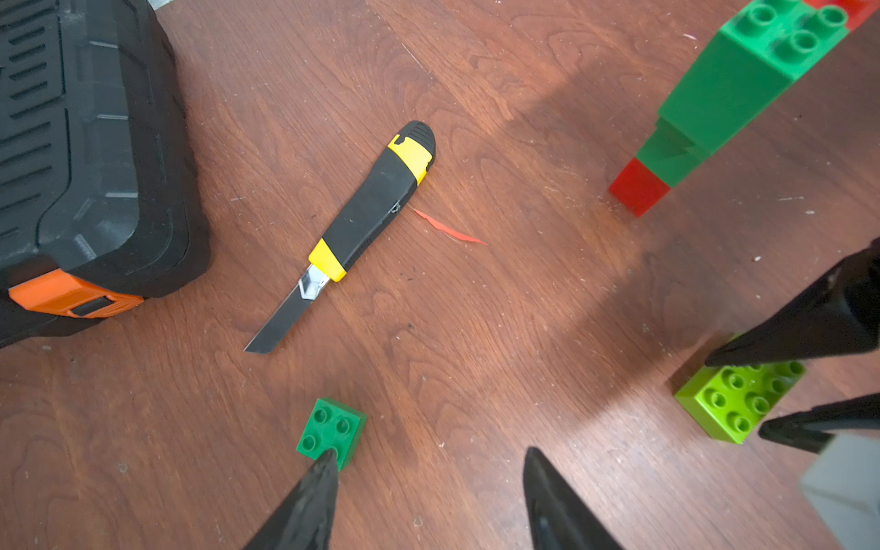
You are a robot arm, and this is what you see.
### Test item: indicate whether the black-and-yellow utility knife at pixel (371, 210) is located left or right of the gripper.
left

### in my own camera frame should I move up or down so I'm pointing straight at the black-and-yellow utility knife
up

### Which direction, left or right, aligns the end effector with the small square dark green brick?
left

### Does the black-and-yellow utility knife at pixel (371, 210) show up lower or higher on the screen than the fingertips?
higher

